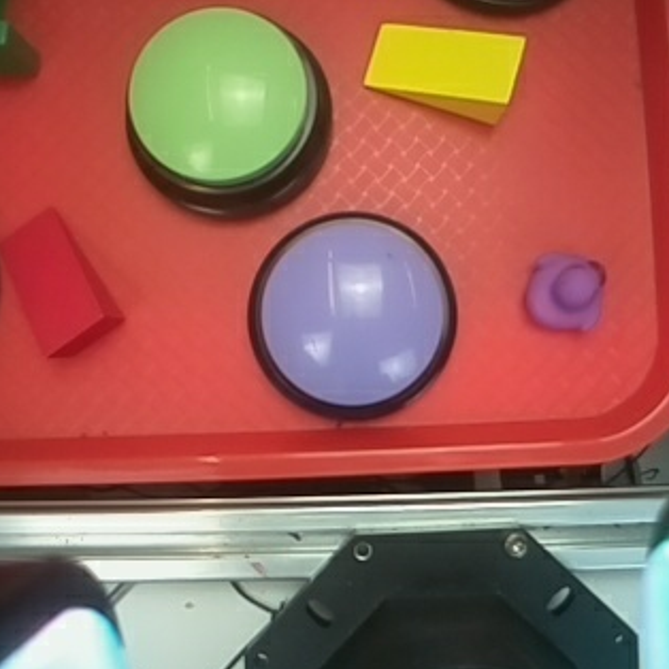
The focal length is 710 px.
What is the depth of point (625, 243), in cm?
29.7
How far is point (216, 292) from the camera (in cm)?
29.1
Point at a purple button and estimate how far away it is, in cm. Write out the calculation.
Position in the image: (354, 307)
Opposite edges: (252, 317), (452, 317)
Size in pixels = 452 - 252 = 200 px
Real size: about 7.6 cm
Distance = focal length * real size / size in pixels = 710 * 7.6 / 200 = 27.0 cm
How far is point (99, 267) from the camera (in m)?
0.291
